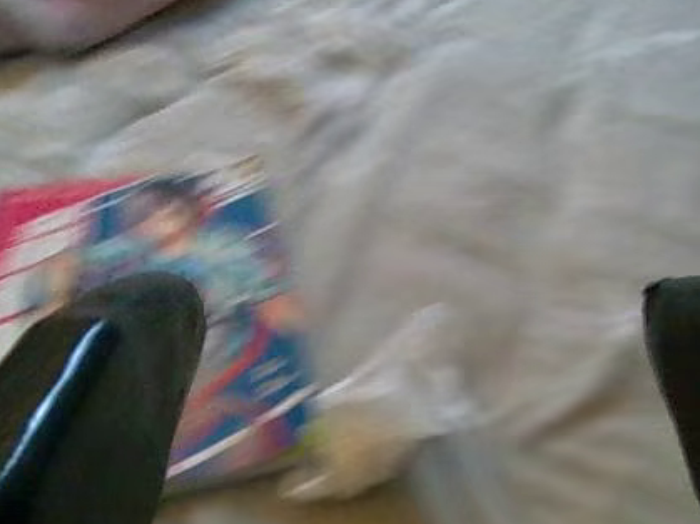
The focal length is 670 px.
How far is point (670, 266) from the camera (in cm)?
41.8
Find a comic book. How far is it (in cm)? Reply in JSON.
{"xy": [60, 239], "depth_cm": 35.3}
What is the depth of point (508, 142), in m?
0.495
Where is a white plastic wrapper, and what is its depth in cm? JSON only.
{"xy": [405, 398], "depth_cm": 30.7}
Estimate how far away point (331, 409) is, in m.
0.290
